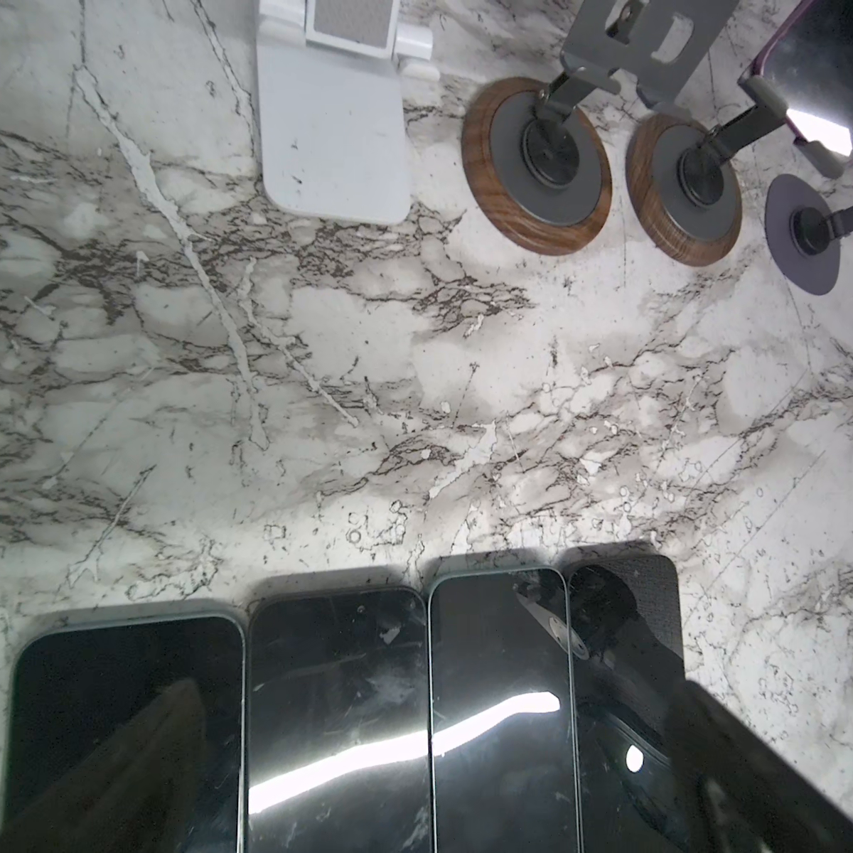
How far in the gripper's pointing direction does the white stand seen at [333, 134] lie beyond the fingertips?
19.0 centimetres
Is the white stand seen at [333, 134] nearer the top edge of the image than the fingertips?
Yes
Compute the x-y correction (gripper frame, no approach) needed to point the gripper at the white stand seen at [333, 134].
Left: 4.1 centimetres / up: 10.6 centimetres
